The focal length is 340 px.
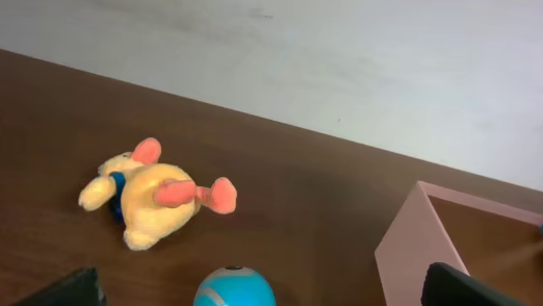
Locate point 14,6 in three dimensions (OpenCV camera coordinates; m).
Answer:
(-0.414, -0.235, 0.539)

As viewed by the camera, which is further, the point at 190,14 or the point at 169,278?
the point at 190,14

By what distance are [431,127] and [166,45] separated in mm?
488

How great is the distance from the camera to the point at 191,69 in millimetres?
580

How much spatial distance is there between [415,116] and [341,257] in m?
0.362

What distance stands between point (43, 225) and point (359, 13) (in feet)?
1.650

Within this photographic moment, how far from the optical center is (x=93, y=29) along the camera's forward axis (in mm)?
554

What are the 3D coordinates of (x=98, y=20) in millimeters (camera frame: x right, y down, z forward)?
(-281, -215, 547)

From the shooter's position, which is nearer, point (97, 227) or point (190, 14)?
point (97, 227)

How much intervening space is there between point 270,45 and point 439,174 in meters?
0.375

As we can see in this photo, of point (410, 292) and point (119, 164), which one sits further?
point (119, 164)

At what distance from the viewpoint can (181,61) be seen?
57.5 cm

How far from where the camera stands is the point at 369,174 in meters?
0.536

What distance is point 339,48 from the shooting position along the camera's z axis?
560mm

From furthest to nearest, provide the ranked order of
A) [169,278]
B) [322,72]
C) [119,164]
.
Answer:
[322,72]
[119,164]
[169,278]

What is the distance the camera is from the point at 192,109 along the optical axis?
56.9cm

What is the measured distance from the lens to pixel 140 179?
0.930 feet

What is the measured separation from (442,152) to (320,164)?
28.0 cm

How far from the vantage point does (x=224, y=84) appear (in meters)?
0.592

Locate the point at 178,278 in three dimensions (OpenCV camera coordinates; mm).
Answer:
(-79, 106, 280)

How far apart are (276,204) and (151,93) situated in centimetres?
32.2

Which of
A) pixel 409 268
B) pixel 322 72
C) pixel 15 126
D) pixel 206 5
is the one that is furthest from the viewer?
pixel 322 72

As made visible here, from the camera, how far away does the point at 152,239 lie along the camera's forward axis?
285 millimetres
